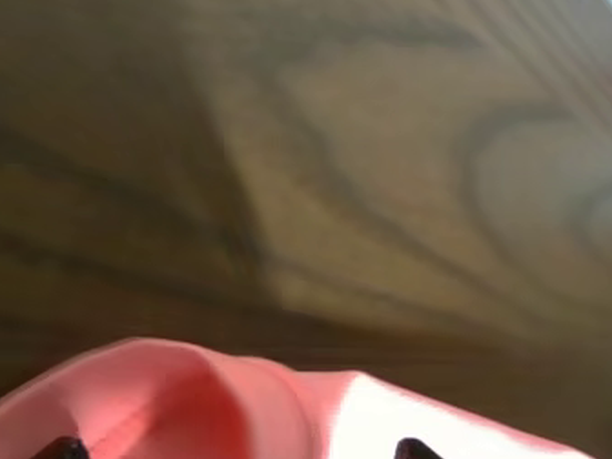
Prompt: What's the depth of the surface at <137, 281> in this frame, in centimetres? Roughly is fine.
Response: approximately 10 cm

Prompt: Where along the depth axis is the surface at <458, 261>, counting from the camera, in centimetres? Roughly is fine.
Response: approximately 19 cm

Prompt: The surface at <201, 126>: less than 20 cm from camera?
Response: yep

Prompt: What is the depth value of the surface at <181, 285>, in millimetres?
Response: approximately 112 mm

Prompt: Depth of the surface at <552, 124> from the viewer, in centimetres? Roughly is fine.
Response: approximately 25 cm

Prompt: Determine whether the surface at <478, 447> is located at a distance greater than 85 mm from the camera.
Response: yep

